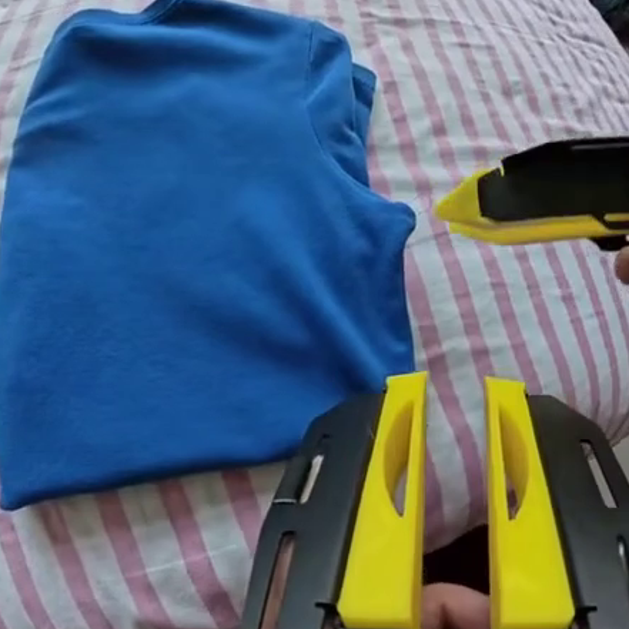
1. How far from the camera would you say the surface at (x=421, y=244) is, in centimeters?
roughly 31.4 centimeters
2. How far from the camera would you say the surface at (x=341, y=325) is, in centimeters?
roughly 24.5 centimeters
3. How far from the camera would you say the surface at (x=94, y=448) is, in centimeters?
roughly 20.0 centimeters
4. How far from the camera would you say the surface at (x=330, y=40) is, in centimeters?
roughly 32.6 centimeters
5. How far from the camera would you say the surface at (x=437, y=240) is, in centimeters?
roughly 31.8 centimeters
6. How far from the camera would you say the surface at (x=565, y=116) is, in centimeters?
roughly 41.8 centimeters
